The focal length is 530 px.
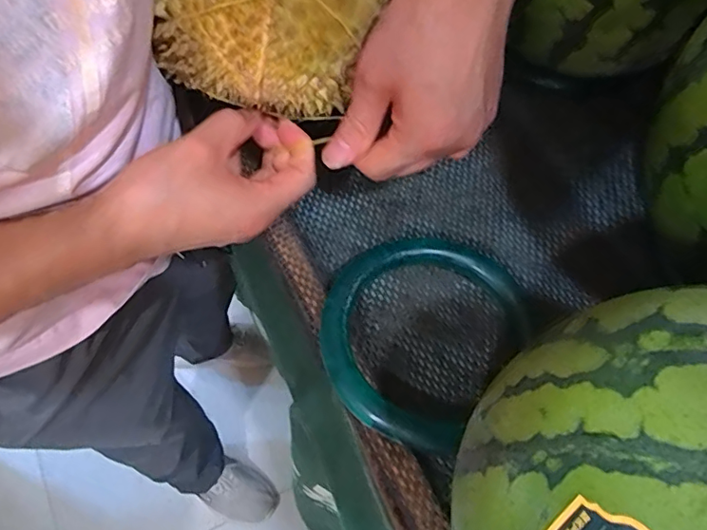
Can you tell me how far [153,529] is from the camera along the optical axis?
1187 millimetres

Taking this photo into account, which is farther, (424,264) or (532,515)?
(424,264)

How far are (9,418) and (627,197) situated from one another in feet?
1.823

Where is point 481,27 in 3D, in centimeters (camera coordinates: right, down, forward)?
(6.5, -12.2, 27.0)

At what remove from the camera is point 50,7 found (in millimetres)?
230

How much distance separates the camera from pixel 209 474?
111.4cm

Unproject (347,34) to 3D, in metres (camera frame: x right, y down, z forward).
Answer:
(-0.004, -0.134, 0.307)

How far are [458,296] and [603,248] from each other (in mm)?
104

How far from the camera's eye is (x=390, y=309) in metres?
0.367

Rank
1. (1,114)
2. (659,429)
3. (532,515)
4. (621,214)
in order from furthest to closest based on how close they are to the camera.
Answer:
(621,214) > (1,114) > (532,515) > (659,429)

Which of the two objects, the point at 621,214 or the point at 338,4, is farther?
the point at 621,214

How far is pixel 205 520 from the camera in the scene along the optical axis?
1201 mm

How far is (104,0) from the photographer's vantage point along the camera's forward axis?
23.0cm

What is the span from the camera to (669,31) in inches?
12.18

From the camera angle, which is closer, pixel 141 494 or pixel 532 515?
pixel 532 515

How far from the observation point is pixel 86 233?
287mm

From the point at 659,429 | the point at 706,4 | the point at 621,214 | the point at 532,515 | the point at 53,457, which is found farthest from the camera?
the point at 53,457

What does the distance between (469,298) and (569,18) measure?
0.188 metres

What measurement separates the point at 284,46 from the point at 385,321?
0.607 ft

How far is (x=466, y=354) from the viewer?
13.91 inches

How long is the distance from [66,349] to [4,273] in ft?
0.613

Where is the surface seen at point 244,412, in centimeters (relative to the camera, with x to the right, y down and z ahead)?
(-26.3, 35.7, 127.6)

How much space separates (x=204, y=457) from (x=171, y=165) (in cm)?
87.4
